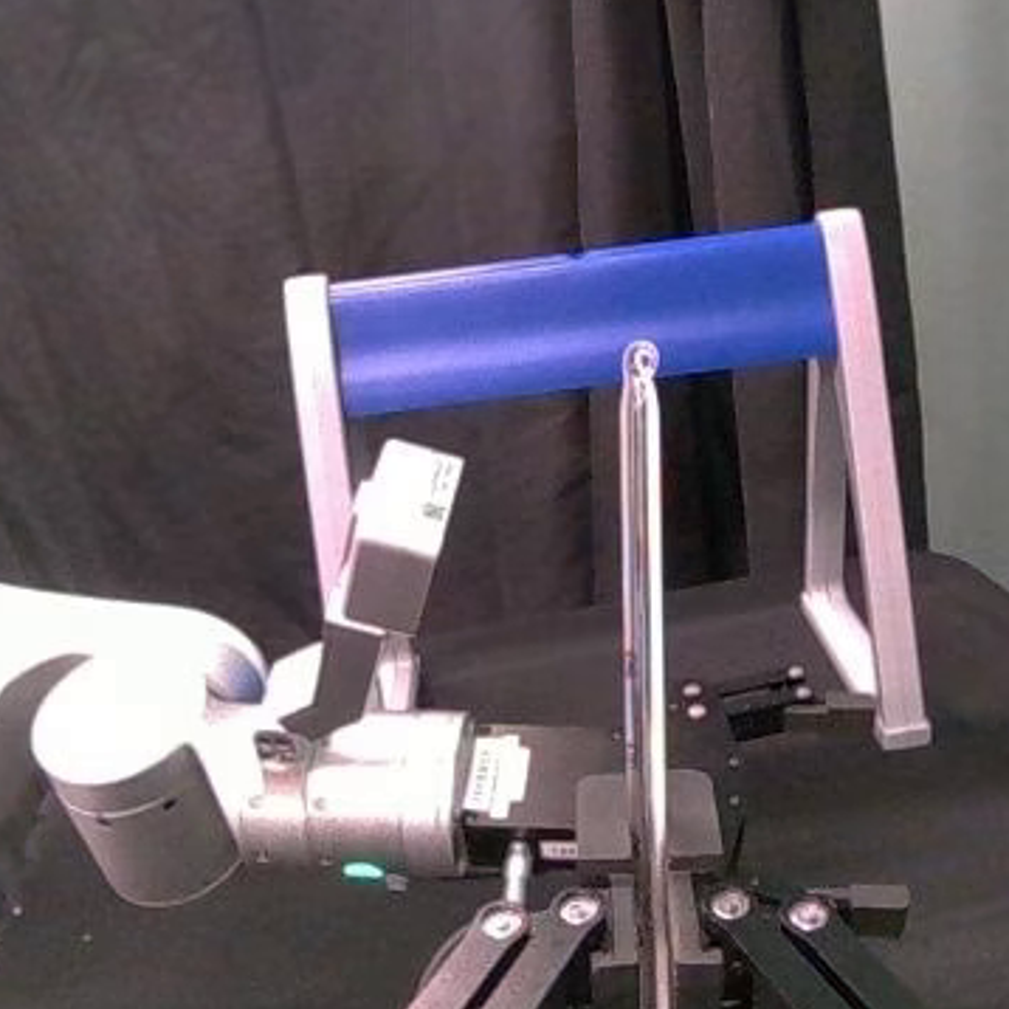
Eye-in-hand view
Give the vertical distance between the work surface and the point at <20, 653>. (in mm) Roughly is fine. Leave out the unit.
182
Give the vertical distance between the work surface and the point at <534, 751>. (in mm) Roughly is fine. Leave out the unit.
132
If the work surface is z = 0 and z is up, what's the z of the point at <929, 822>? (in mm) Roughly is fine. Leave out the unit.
0
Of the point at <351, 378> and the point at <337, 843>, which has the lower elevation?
point at <337, 843>
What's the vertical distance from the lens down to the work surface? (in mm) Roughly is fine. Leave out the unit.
358
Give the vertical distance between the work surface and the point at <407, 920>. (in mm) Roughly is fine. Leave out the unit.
0
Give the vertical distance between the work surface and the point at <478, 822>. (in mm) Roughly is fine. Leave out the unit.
122
